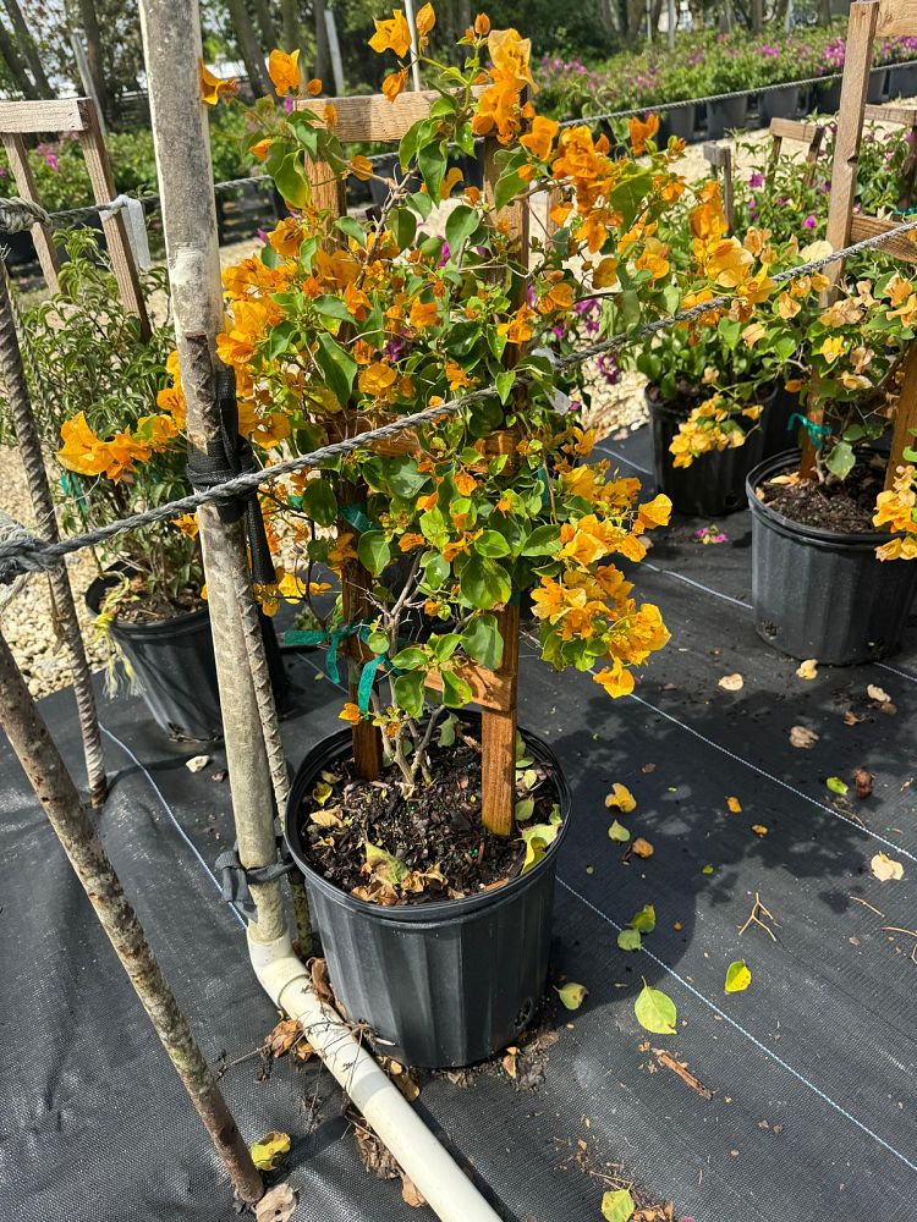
- For this photo, is point (298, 1040) or the potted plant at pixel (454, 511) closer to the camera?
[1] point (298, 1040)
[2] the potted plant at pixel (454, 511)
- 2
- I want to know how far point (402, 948) is from the large black pot at pixel (435, 946).
[1] 0.08 meters
[2] 0.04 meters
- 2
- Say which is more distant from the camera: the wooden slat at pixel (114, 220) or the large black pot at pixel (435, 946).
[1] the large black pot
[2] the wooden slat
- 2
- Need depth of point (402, 948) from the camera.
[1] 0.80 meters
[2] 1.41 meters
- 2
- How far does the camera sit from point (616, 986)?
[1] 3.29 meters
[2] 1.60 meters
- 2
